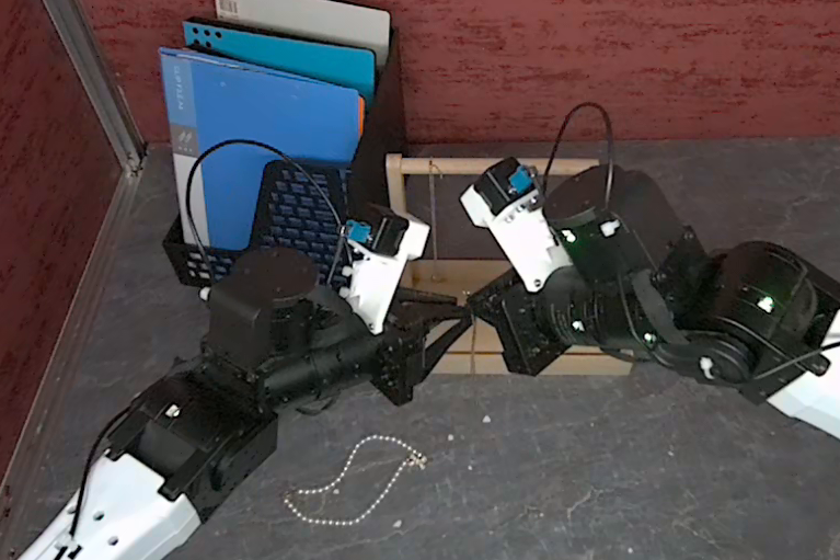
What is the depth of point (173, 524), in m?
0.482
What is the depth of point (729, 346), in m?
0.437
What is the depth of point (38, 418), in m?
1.000
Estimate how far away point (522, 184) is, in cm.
55.3
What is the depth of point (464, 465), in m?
0.913
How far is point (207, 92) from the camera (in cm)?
92.0
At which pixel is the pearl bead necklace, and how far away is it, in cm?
(420, 459), 91.3 cm
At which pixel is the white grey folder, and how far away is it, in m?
(241, 3), 1.013 m
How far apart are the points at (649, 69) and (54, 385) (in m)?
0.923
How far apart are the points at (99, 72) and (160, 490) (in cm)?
82.3
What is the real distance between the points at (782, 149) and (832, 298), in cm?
84.2
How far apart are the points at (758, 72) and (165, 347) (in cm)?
90.3
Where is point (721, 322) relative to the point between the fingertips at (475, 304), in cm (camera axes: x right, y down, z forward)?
13.5, -1.3, -22.8
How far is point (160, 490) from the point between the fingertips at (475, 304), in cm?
28.1
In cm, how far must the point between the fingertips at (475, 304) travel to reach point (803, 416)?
28.5
